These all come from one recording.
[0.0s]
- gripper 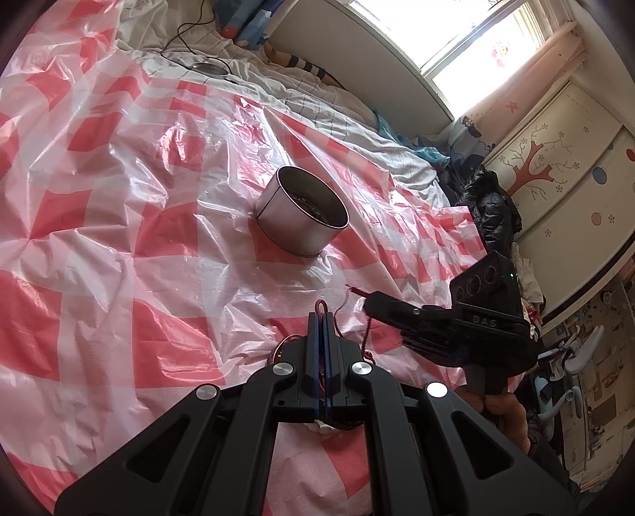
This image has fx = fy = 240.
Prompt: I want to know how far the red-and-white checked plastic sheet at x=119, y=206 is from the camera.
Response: about 14.6 cm

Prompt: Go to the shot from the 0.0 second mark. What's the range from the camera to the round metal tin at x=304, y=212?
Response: about 22.5 cm

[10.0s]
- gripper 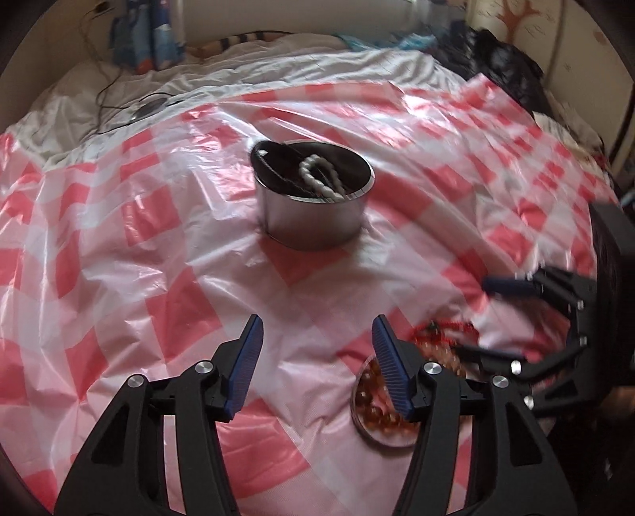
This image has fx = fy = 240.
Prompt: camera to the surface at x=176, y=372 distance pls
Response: about 13.2 cm

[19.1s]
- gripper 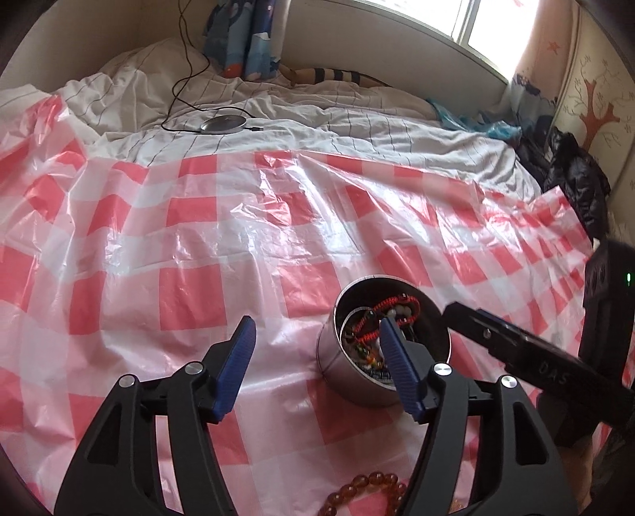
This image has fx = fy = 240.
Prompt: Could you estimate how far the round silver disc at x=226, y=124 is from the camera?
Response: about 43.3 cm

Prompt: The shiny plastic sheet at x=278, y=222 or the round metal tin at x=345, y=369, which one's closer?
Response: the round metal tin

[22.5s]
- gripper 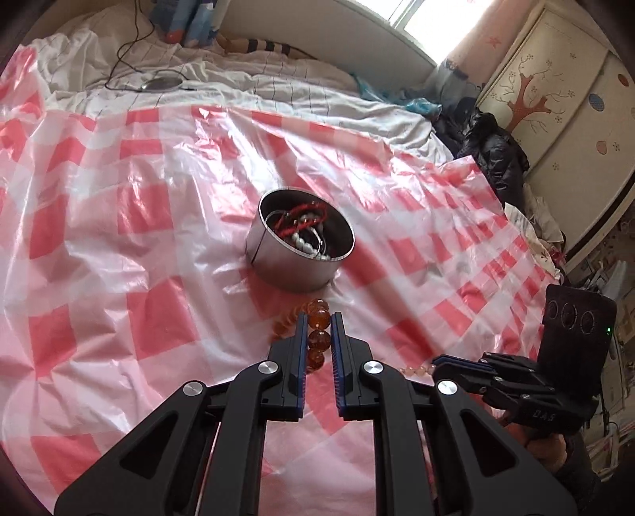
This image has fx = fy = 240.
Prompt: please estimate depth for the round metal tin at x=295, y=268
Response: about 20.1 cm

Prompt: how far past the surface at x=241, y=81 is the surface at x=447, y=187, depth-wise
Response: about 13.9 cm

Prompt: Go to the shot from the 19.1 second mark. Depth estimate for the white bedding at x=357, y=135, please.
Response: about 55.4 cm

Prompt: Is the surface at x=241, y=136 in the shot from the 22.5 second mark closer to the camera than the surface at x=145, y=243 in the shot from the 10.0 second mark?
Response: no

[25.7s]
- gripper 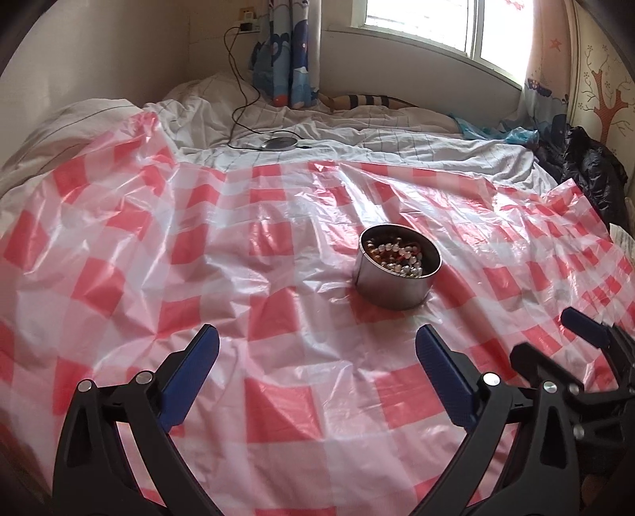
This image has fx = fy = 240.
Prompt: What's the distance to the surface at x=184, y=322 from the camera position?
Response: about 22.1 cm

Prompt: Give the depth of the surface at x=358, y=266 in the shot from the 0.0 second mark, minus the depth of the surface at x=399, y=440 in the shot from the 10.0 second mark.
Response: 19.7 cm

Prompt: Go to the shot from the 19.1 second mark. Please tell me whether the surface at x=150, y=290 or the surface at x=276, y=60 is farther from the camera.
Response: the surface at x=276, y=60

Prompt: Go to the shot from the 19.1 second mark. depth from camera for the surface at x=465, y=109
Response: about 88.3 cm

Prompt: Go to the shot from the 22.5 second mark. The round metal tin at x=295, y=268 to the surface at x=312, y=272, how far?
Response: about 1.5 cm

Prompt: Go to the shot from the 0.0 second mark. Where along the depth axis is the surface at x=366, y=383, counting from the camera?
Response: about 7.1 cm

